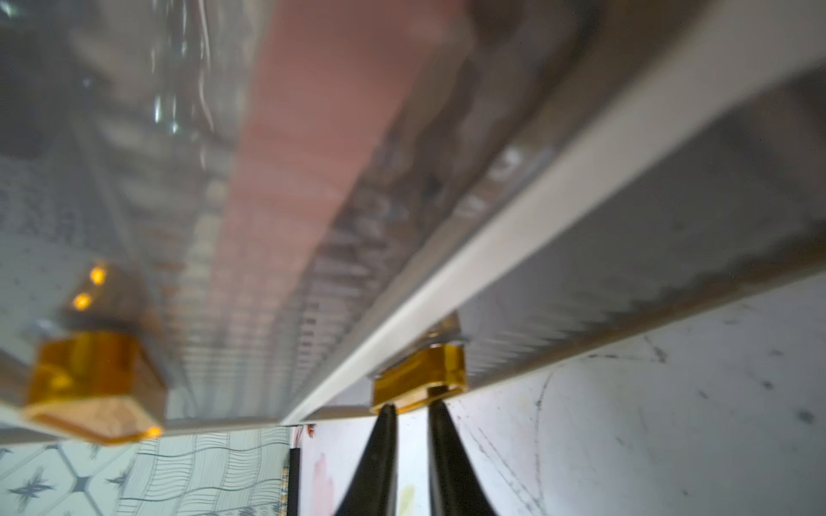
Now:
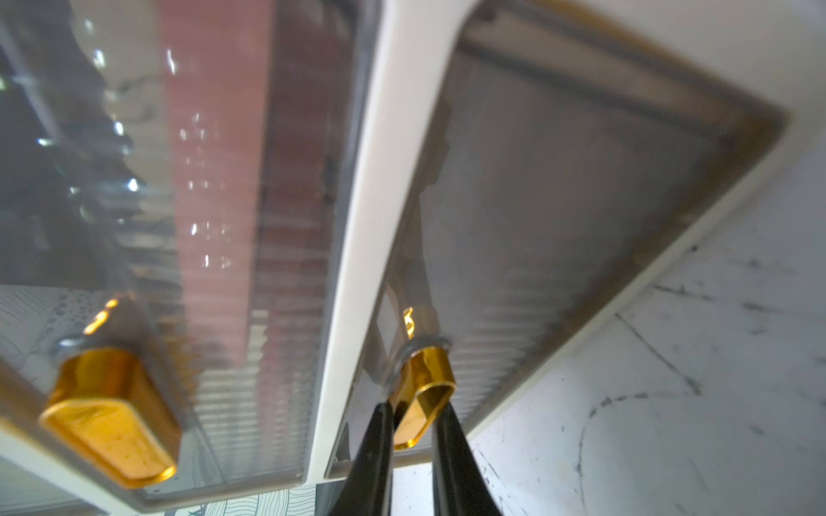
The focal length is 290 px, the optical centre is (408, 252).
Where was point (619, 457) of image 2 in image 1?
[577, 400]
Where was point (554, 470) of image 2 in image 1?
[515, 402]
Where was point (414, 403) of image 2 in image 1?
moved
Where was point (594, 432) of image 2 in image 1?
[560, 378]
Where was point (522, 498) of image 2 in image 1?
[480, 419]
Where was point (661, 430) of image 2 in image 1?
[621, 385]
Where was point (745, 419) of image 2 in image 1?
[695, 386]
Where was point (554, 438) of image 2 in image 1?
[521, 378]
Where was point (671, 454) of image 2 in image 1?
[624, 403]
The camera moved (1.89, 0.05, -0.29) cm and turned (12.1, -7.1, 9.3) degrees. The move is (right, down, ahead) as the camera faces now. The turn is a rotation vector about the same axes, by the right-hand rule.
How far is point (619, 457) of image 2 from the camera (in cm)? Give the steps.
Same point in image 1: (577, 400)
Lens distortion: small, but non-square pixels can throw off triangulation
Depth by eye ≈ 8.9 cm
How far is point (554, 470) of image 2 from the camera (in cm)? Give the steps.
Same point in image 1: (515, 402)
Lens distortion: small, but non-square pixels can throw off triangulation
Depth by eye ≈ 11.1 cm
